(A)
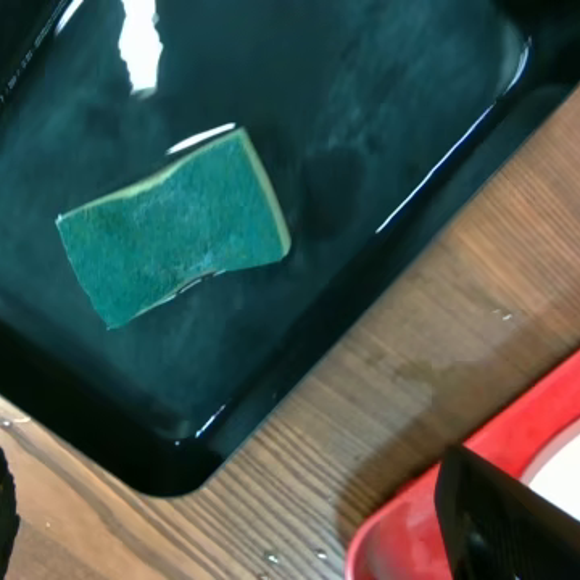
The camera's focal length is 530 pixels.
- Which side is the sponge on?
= left
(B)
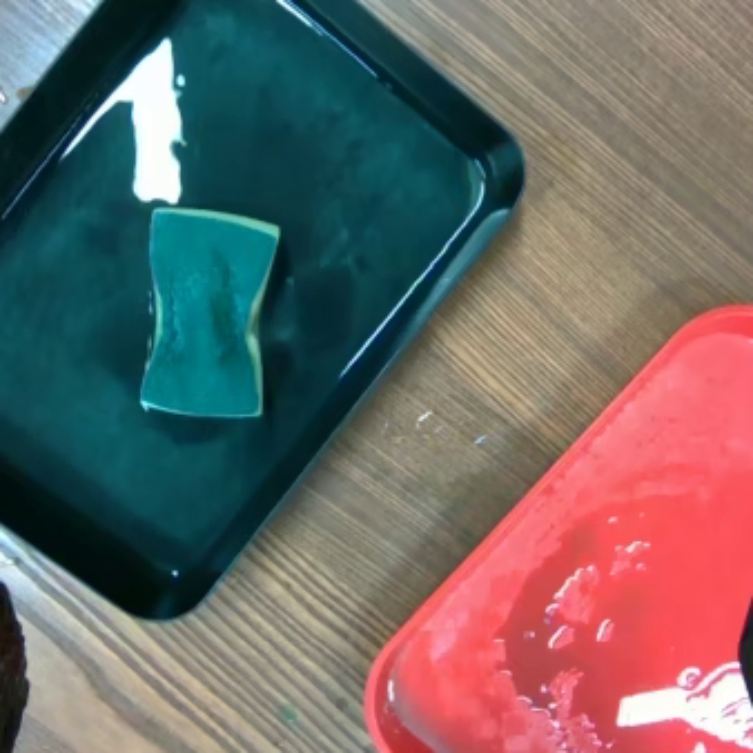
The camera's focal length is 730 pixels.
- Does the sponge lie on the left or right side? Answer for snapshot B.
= left
